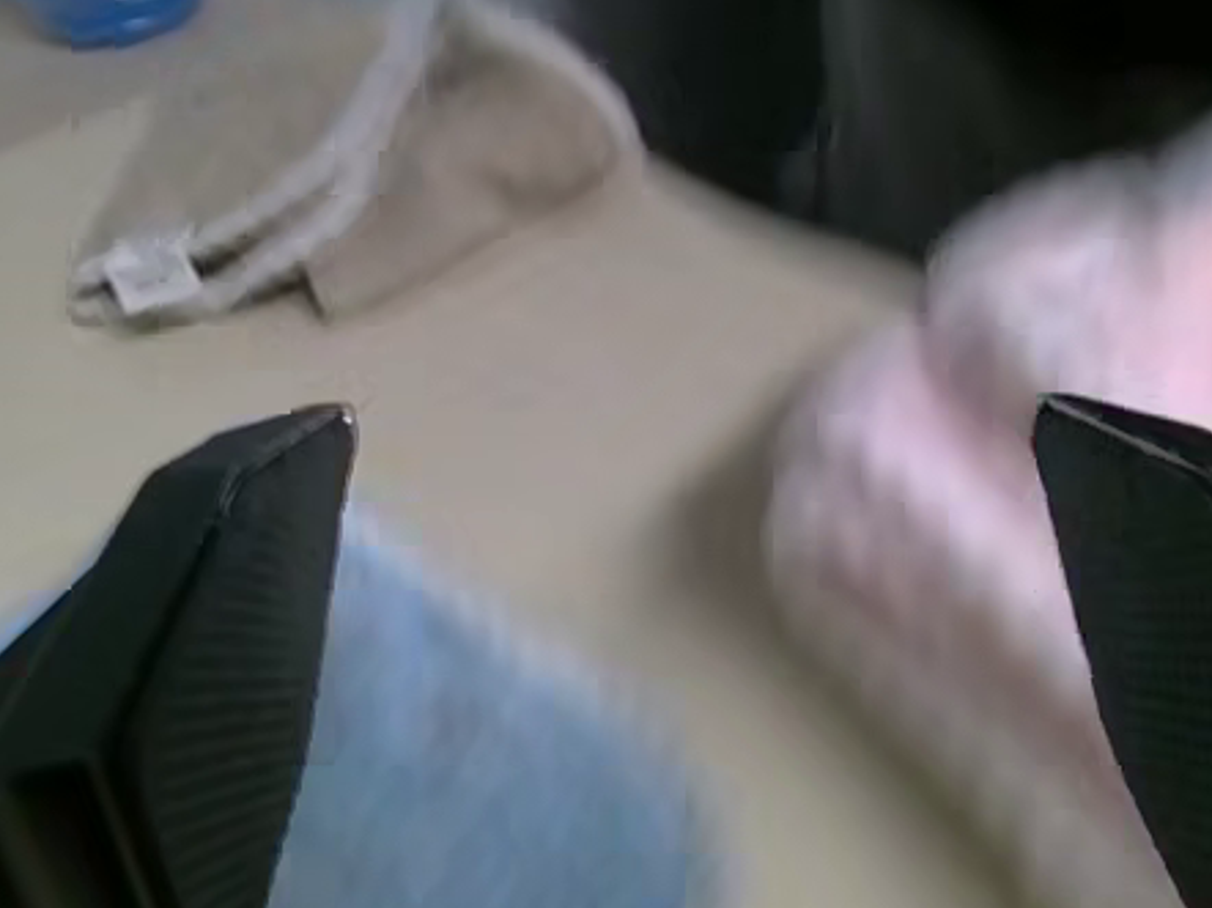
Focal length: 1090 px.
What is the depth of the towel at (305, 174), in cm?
36.6
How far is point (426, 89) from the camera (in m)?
0.358
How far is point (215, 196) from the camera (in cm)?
34.0
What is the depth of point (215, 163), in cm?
35.7
